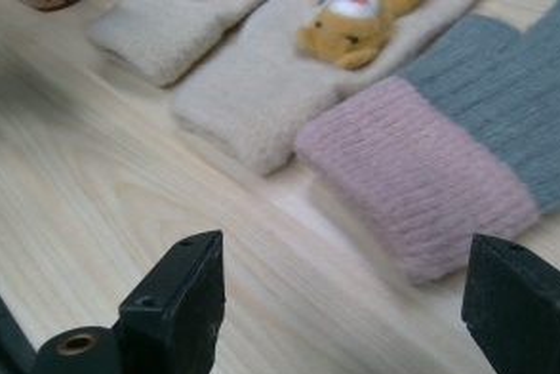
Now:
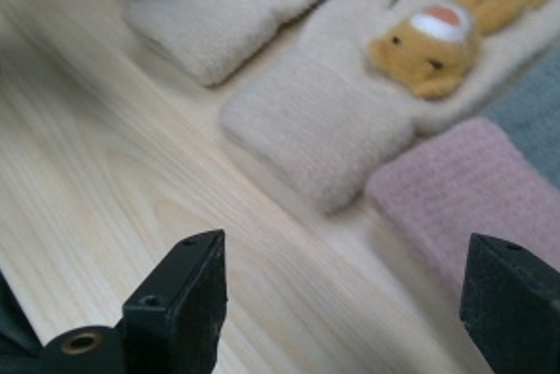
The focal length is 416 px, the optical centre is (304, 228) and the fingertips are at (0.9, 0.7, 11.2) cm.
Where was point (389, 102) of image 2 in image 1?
[315, 75]
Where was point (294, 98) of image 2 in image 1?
[233, 81]
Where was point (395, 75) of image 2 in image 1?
[321, 54]
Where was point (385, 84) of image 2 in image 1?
[313, 63]
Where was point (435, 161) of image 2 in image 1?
[351, 113]
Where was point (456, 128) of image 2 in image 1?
[371, 87]
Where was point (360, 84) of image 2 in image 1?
[291, 65]
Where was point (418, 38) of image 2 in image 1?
[334, 18]
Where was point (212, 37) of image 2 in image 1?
[162, 41]
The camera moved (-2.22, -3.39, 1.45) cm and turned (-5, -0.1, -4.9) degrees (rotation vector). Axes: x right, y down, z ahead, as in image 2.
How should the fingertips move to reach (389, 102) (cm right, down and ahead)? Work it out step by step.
Match in image 1: (315, 75)
Lens distortion: small
With the camera's turn undone = (315, 75) rotated by (5, 0.1, 4.9) degrees = (331, 34)
Parallax in y = 34 − 102 = -68 px
Pixels from centre = 34 − 228 = -194 px
Depth = (focal length × move down − pixels from centre × move ahead) / parallax = (416 × (-3.39) − (-194) × 1.45) / (-68) = (-1410.24 − (-281.3)) / (-68) = -1128.94 / (-68) = 16.6 cm
Right of the camera = (x − centre x) × depth / focal length = (389 − 304) × 16.6 / 416 = 3.4 cm
Down from the camera = (y − centre y) × depth / focal length = (102 − 228) × 16.6 / 416 = -5.0 cm
From the fingertips = (right, down, depth) − fingertips = (3.4, -5.0, 16.6) − (0.9, 0.7, 11.2) = (2.5, -5.7, 5.4) cm
Between the fingers? no
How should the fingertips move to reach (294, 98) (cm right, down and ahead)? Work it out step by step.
Match in image 1: (233, 81)
Lens distortion: small
With the camera's turn undone = (233, 81) rotated by (5, 0.1, 4.9) degrees = (246, 33)
Parallax in y = 33 − 98 = -65 px
Pixels from centre = 33 − 228 = -195 px
Depth = (focal length × move down − pixels from centre × move ahead) / parallax = (416 × (-3.39) − (-195) × 1.45) / (-65) = (-1410.24 − (-282.75)) / (-65) = -1127.49 / (-65) = 17.3 cm
Right of the camera = (x − centre x) × depth / focal length = (294 − 304) × 17.3 / 416 = -0.4 cm
Down from the camera = (y − centre y) × depth / focal length = (98 − 228) × 17.3 / 416 = -5.4 cm
From the fingertips = (right, down, depth) − fingertips = (-0.4, -5.4, 17.3) − (0.9, 0.7, 11.2) = (-1.3, -6.1, 6.1) cm
Between the fingers? no
